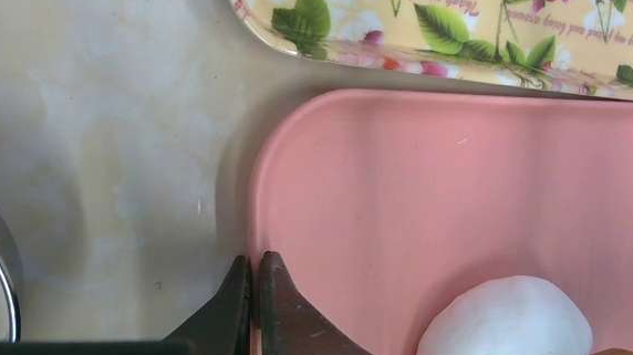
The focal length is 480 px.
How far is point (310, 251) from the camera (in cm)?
15.8
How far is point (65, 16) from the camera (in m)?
0.126
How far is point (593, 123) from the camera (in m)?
0.200
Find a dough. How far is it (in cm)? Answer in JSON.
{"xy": [514, 321], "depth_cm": 16.3}
